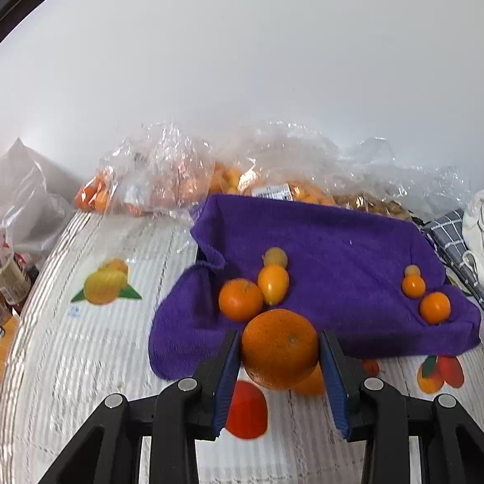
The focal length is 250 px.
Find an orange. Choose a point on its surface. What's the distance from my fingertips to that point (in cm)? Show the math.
Where the fingertips would meet: at (279, 338), depth ≈ 13.1 cm
Orange: at (280, 349), depth ≈ 10.6 cm
Ahead = object depth − fingertip depth = 10.6 − 13.1 = -2.5 cm
Right of the fingertips ≈ 0.0 cm
Down from the fingertips ≈ -0.1 cm
Distance = √(ahead² + right² + down²) = √((-2.5)² + 0.0² + (-0.1)²) = 2.5 cm
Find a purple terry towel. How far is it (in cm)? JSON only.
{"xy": [348, 259], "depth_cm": 32.6}
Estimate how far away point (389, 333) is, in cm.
21.5
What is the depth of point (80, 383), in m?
0.153
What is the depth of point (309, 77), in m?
0.321
